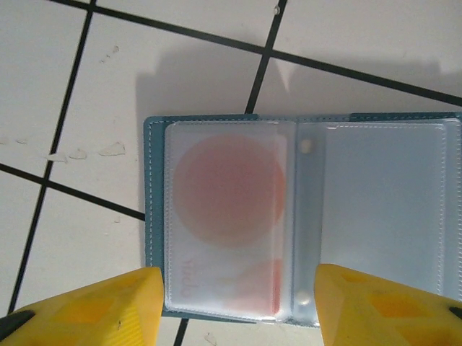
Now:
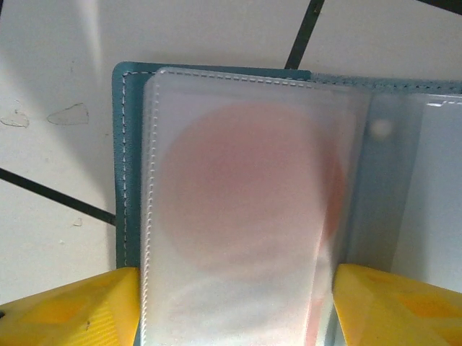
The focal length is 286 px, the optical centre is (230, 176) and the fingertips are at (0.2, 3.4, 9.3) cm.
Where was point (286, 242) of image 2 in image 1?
[251, 221]
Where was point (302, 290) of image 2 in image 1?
[266, 253]
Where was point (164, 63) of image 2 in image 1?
[173, 116]
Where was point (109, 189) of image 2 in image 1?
[138, 196]
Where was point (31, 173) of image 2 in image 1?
[87, 188]
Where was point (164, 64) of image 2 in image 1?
[173, 116]
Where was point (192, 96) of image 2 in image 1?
[189, 133]
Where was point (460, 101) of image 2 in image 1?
[346, 125]
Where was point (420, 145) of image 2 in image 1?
[326, 153]
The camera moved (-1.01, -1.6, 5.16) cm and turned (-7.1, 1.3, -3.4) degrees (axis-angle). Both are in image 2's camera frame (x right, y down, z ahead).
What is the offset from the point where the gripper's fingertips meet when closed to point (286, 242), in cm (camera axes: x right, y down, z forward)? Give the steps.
Same point in image 1: (251, 221)
Lens distortion: small
Without the rotation = (251, 221) rotated by (7.1, -1.3, 3.4) degrees = (243, 186)
Disparity in y = 186 − 242 = -56 px
Pixels from centre = 186 − 176 = 10 px
Depth = (focal length × move down − pixels from centre × move ahead) ÷ disparity = (286 × (-1.6) − 10 × 5.16) ÷ (-56) = (-457.6 − 51.6) ÷ (-56) = -509.2 ÷ (-56) = 9.1 cm
Right of the camera = (x − centre x) × depth ÷ focal length = (286 − 230) × 9.1 ÷ 286 = 1.8 cm
Down from the camera = (y − centre y) × depth ÷ focal length = (242 − 176) × 9.1 ÷ 286 = 2.1 cm
Offset = (right, down, depth) − fingertips = (1.8, 2.1, 9.1) − (0.2, 3.4, 9.3) = (1.6, -1.3, -0.2) cm
If I closed now, would that point be between the fingertips? maybe
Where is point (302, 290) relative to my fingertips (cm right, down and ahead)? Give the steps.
Same point in image 1: (266, 253)
Lens distortion: small
Without the rotation = (266, 253) rotated by (7.1, -1.3, 3.4) degrees = (255, 218)
Disparity in y = 218 − 290 = -72 px
Pixels from centre = 218 − 176 = 42 px
Depth = (focal length × move down − pixels from centre × move ahead) ÷ disparity = (286 × (-1.6) − 42 × 5.16) ÷ (-72) = (-457.6 − 216.72) ÷ (-72) = -674.32 ÷ (-72) = 9.4 cm
Right of the camera = (x − centre x) × depth ÷ focal length = (302 − 230) × 9.4 ÷ 286 = 2.4 cm
Down from the camera = (y − centre y) × depth ÷ focal length = (290 − 176) × 9.4 ÷ 286 = 3.7 cm
Offset = (right, down, depth) − fingertips = (2.4, 3.7, 9.4) − (0.2, 3.4, 9.3) = (2.2, 0.3, 0.1) cm
If I closed now, would that point be between the fingertips? maybe
